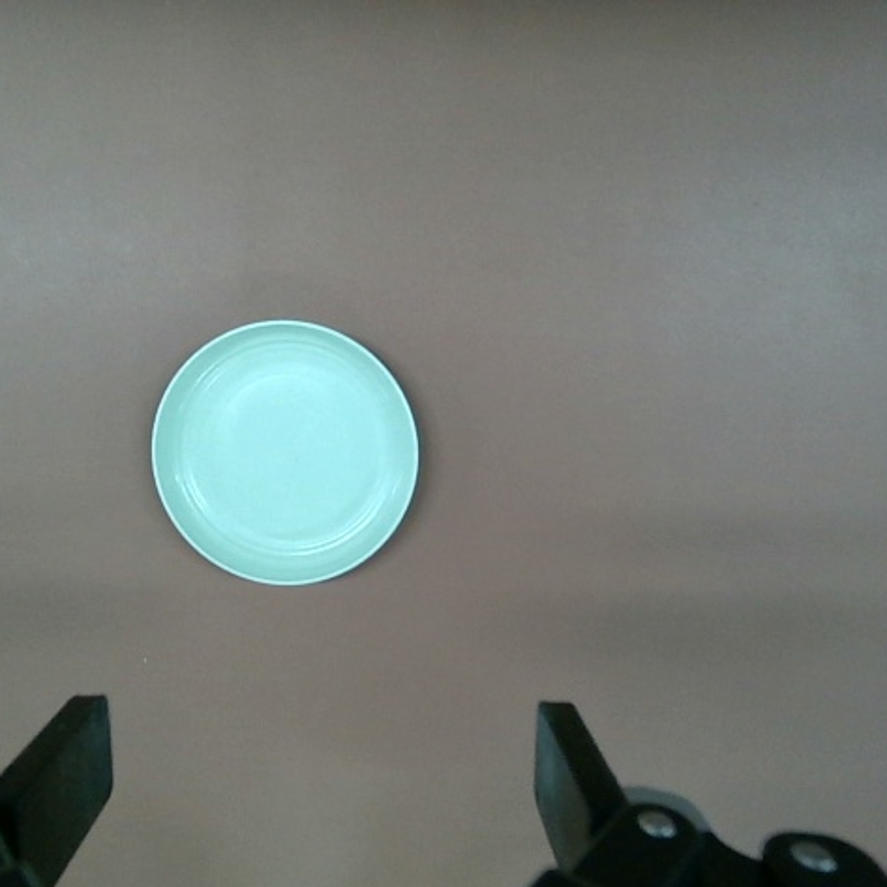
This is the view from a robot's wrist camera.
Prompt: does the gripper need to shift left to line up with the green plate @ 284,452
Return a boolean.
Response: True

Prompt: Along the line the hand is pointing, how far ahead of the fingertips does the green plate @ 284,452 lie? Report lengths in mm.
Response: About 400 mm

